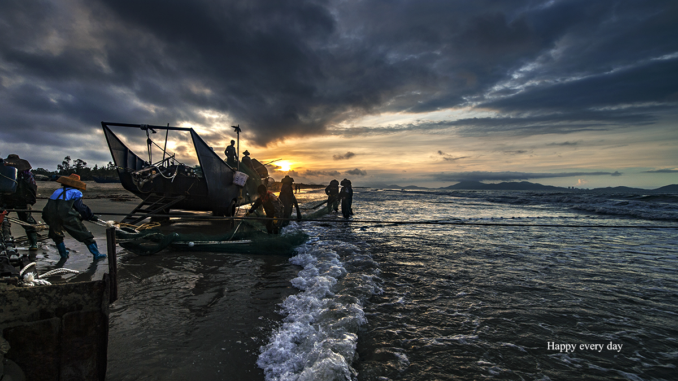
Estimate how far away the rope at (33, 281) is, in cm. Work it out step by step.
Opposite edges: (21, 283), (51, 283)
Actual size ≈ 23.9 cm
Size in the image = 51 - 21 = 30 px
Focal length ≈ 260 px
Depth = focal length * actual size / size in the image = 260 * 23.9 / 30 = 207.1 cm
